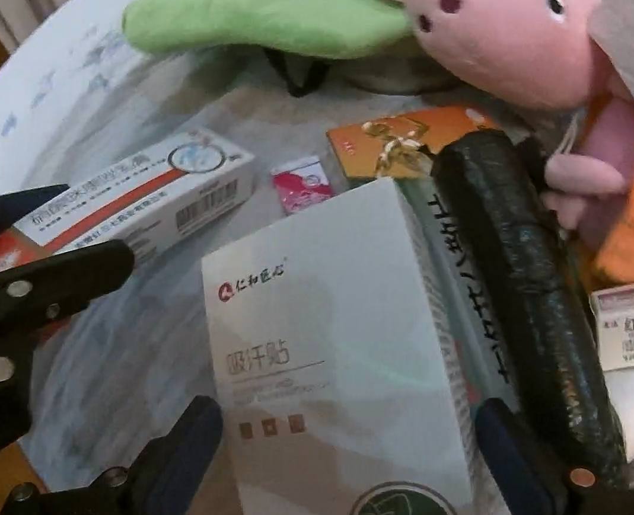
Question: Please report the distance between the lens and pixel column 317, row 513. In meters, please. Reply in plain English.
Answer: Pixel column 317, row 513 has a depth from the camera of 0.087 m.

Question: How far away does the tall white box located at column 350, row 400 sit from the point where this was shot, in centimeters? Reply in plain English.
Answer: Relative to the camera, the tall white box located at column 350, row 400 sits at a depth of 9.4 cm.

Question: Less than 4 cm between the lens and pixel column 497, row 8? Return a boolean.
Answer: false

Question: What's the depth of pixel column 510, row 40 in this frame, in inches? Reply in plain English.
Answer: The z-distance from the camera to pixel column 510, row 40 is 4.1 in.

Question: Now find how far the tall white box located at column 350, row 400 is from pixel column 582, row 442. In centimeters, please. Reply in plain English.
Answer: Pixel column 582, row 442 and the tall white box located at column 350, row 400 are 7.4 cm apart.

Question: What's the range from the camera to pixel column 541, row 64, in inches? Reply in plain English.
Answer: Looking through the camera, pixel column 541, row 64 is about 4.3 in away.

